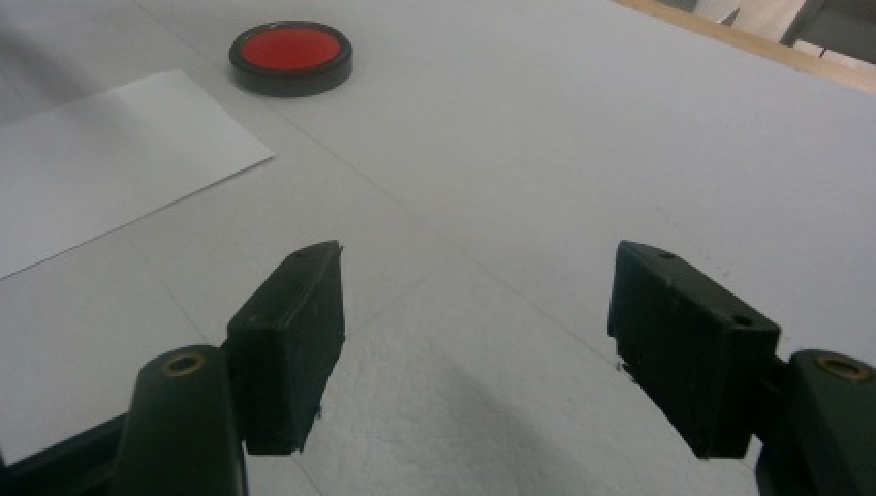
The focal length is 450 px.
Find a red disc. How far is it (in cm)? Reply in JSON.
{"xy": [288, 48], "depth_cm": 25.8}
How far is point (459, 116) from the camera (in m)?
0.243
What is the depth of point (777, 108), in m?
0.270
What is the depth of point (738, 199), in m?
0.211
